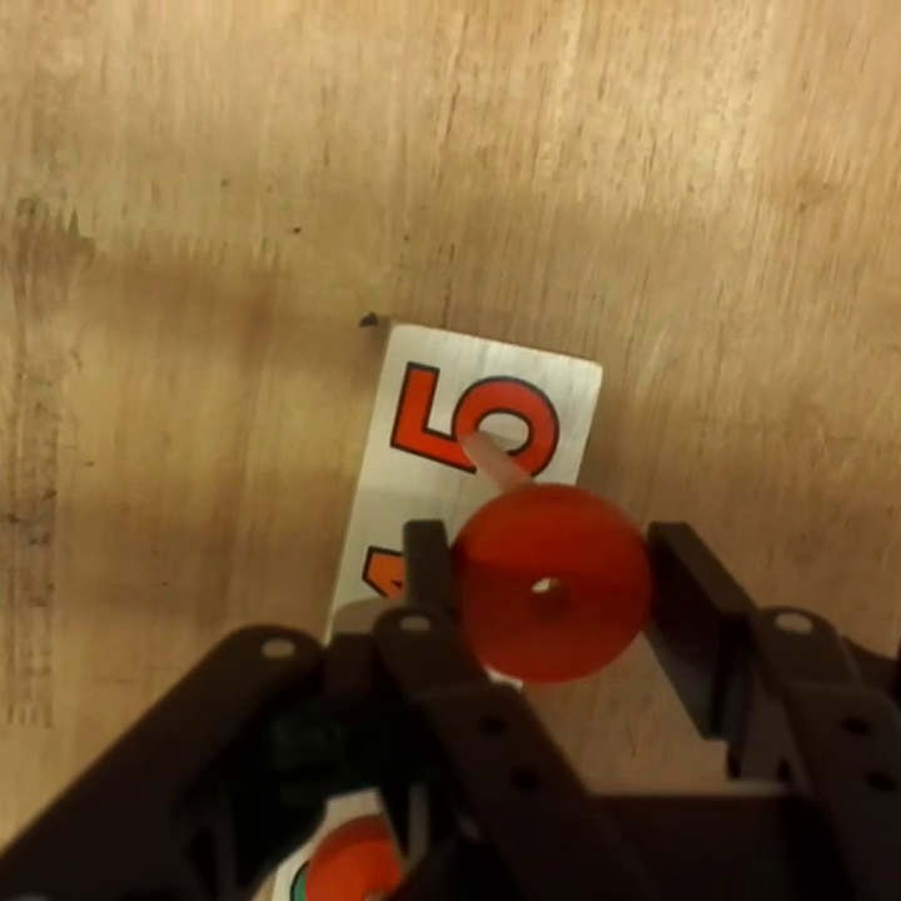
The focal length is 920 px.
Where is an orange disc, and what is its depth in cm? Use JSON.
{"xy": [549, 554], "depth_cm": 15.9}
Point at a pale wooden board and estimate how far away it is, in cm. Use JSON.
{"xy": [416, 483], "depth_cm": 23.5}
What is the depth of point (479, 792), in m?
0.09
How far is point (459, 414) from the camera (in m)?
0.23
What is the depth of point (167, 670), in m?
0.25
